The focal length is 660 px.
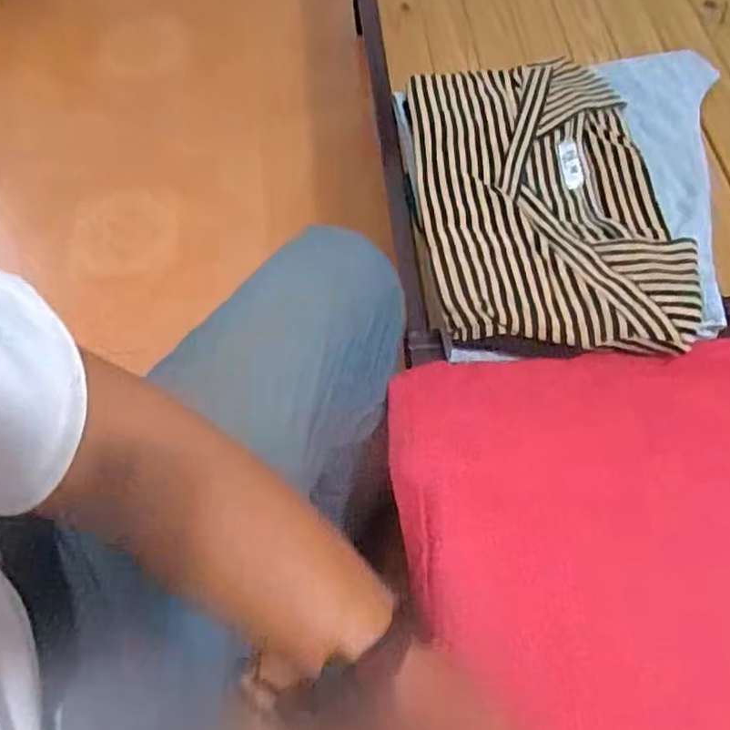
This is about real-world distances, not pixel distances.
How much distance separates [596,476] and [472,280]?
0.177m

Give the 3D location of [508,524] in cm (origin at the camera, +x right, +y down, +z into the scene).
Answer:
(10.5, 11.6, 48.9)

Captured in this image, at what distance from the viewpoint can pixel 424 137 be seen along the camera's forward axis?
2.080 feet

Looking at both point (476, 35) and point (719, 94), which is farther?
point (476, 35)

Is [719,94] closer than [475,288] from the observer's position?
No

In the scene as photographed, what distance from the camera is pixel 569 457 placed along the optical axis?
500 millimetres

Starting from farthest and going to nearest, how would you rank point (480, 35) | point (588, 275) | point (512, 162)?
1. point (480, 35)
2. point (512, 162)
3. point (588, 275)

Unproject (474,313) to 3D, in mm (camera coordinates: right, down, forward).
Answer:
(86, -40, 518)

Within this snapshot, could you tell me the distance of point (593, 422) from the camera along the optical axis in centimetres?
50.8

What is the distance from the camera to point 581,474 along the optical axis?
19.48 inches

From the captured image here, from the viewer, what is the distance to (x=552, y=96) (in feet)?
2.109

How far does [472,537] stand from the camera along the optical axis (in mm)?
486

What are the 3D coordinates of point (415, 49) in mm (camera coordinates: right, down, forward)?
(95, -598, 1238)

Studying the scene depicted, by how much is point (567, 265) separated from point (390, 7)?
3.048 ft

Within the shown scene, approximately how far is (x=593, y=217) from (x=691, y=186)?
0.329ft

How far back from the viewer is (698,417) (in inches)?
19.57

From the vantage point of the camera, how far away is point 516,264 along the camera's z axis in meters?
0.547

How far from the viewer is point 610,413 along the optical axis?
0.508 meters

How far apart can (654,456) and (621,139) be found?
0.981 feet

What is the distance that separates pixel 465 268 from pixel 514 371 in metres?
0.094

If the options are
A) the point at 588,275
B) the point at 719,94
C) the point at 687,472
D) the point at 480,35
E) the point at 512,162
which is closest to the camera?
the point at 687,472

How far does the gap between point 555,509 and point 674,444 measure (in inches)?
3.93
